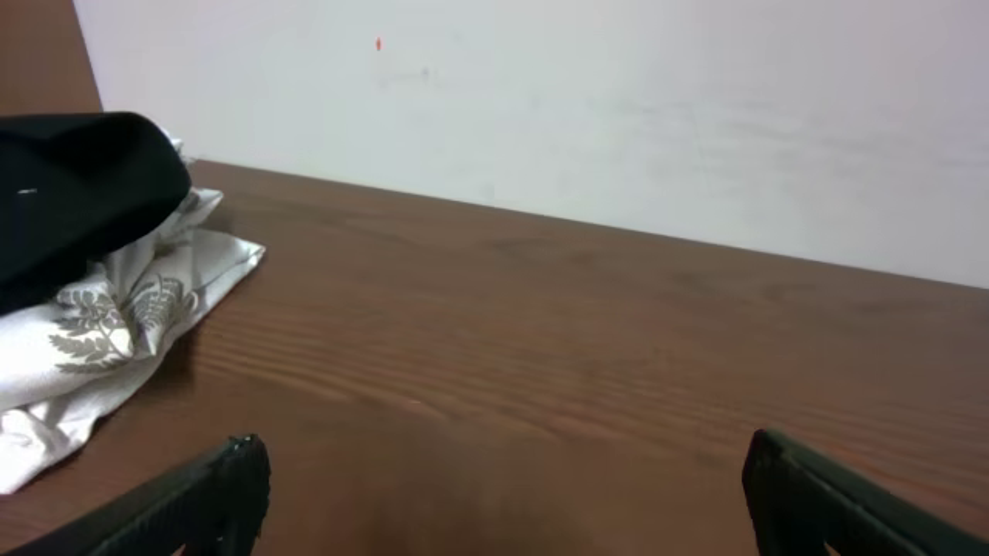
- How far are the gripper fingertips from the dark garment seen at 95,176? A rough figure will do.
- 0.31 meters
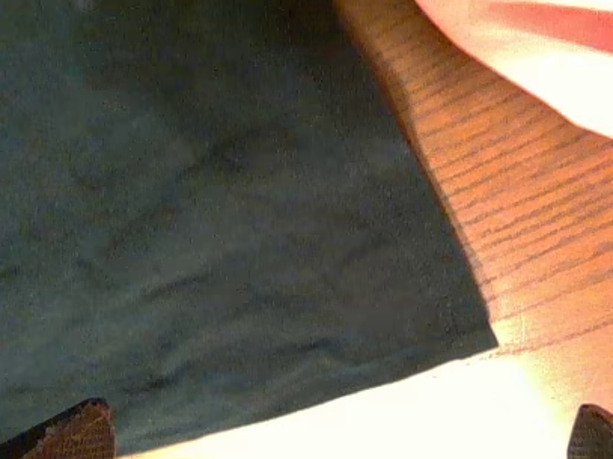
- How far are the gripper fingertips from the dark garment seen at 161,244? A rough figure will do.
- 0.10 meters
